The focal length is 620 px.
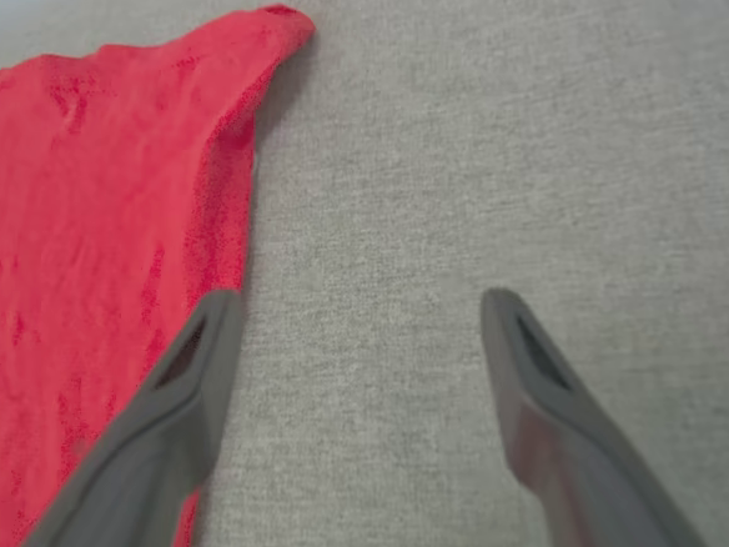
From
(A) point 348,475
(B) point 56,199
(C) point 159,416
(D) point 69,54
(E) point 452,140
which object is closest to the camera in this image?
(C) point 159,416

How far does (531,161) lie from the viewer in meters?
0.185

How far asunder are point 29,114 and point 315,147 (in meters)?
0.141

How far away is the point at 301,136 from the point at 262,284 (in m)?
0.057

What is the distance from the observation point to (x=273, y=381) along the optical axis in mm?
179

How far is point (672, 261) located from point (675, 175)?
0.027m

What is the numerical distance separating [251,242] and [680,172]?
13.1 cm

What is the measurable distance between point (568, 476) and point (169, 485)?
0.050m

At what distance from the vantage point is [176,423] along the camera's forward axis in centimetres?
7.8

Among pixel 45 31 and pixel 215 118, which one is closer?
pixel 215 118

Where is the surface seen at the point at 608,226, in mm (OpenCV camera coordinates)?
(68, -13, 170)

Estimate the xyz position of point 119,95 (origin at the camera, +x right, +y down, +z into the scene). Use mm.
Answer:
(-102, -74, 251)

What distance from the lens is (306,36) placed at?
23.4 cm

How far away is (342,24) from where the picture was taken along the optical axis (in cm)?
23.7

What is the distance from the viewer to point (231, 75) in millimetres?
231

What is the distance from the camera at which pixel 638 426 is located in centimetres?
14.8

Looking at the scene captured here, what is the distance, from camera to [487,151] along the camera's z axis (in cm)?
19.1

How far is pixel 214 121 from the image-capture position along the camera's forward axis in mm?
217

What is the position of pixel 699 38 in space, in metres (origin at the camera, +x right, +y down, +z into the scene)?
(0.105, -0.074, 0.189)

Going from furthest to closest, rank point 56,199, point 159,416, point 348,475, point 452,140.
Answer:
point 56,199 → point 452,140 → point 348,475 → point 159,416

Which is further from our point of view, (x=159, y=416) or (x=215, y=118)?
(x=215, y=118)

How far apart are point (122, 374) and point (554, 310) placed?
134 mm

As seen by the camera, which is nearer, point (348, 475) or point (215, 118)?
point (348, 475)
